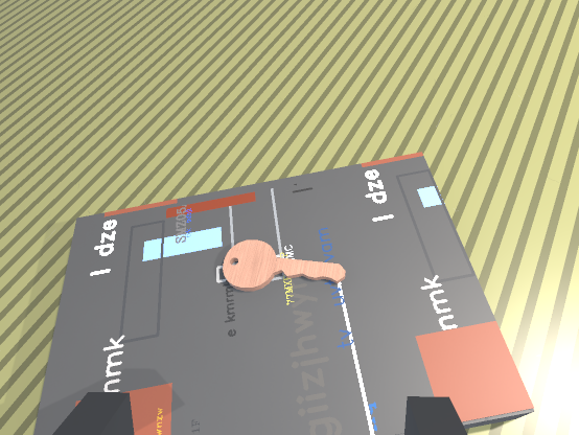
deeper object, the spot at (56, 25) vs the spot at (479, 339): The spot at (56, 25).
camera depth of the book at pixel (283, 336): 6.6 inches.
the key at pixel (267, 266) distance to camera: 7.2 inches.
